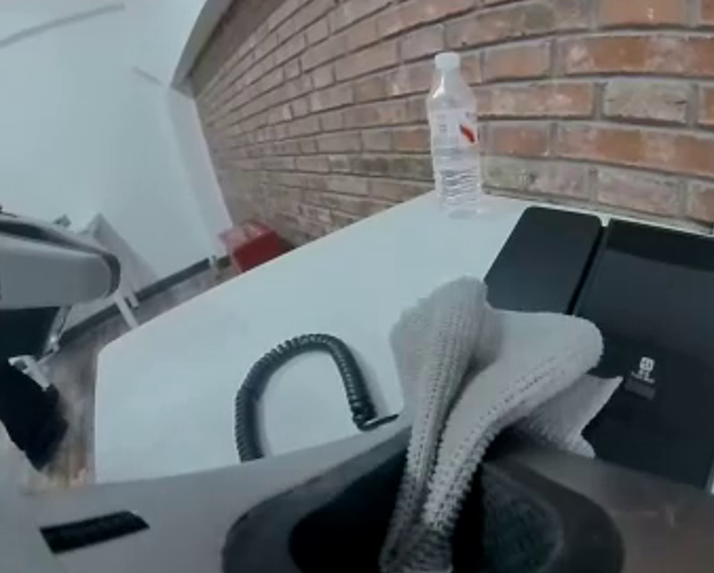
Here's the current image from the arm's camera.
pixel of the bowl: No bowl in view
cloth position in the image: (472, 368)
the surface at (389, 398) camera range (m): 0.204
